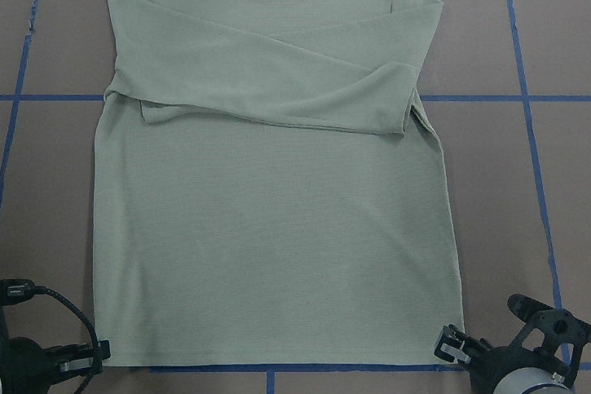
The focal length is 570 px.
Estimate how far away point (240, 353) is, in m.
0.759
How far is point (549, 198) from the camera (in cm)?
84.8
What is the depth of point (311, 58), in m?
0.924
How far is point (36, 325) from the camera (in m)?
0.771
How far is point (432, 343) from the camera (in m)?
0.764
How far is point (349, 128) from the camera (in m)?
0.877
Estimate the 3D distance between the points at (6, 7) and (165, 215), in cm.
46.0
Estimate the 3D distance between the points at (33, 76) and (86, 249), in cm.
30.2
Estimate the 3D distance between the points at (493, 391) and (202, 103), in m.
0.557
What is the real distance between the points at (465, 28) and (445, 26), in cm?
3.5
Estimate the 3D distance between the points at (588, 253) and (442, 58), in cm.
36.7
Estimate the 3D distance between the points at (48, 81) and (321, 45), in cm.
43.9
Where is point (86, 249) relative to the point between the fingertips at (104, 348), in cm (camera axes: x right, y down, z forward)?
-6.2, -10.5, 11.1
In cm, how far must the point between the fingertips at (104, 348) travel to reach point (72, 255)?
16.7
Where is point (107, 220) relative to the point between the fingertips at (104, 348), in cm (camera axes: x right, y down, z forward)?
-2.5, -14.8, 9.0
